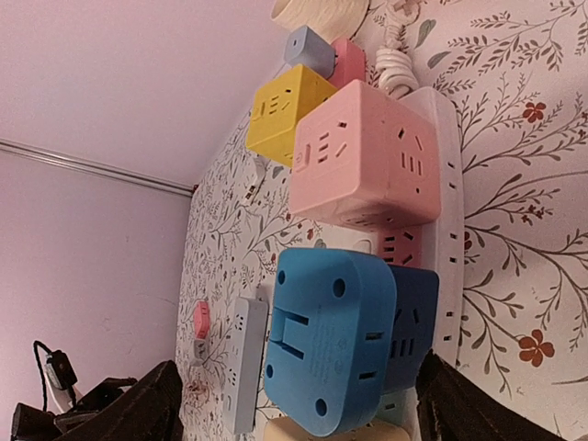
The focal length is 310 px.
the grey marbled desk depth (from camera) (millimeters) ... Not in this picture
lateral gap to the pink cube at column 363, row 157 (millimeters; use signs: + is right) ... +27
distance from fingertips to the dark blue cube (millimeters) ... 56
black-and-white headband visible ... 0
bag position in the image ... Not in frame
